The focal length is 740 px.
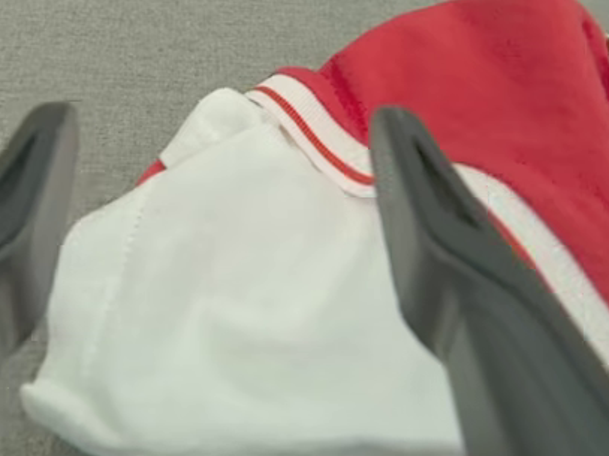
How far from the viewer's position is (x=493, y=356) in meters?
0.078

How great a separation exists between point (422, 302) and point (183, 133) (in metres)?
0.132

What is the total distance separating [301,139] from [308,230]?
3.1 cm

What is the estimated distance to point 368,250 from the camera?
190mm

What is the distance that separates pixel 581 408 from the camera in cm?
7.1

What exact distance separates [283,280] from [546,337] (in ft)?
0.359

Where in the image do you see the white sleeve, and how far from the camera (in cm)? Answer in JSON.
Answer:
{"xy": [231, 325], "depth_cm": 17.3}

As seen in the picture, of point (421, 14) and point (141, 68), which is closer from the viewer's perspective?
point (421, 14)

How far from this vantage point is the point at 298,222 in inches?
7.61

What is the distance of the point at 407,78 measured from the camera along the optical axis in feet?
0.730

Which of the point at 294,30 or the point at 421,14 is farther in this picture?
the point at 294,30

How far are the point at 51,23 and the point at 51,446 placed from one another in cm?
18.0

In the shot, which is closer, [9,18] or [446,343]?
[446,343]

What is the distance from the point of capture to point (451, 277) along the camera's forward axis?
0.276 ft

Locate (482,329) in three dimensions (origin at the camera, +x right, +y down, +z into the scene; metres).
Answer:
(0.018, 0.010, 0.080)

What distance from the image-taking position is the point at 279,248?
0.187m

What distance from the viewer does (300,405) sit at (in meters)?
0.162

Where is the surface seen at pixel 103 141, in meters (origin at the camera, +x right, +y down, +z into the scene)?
(-0.070, -0.030, 0.251)
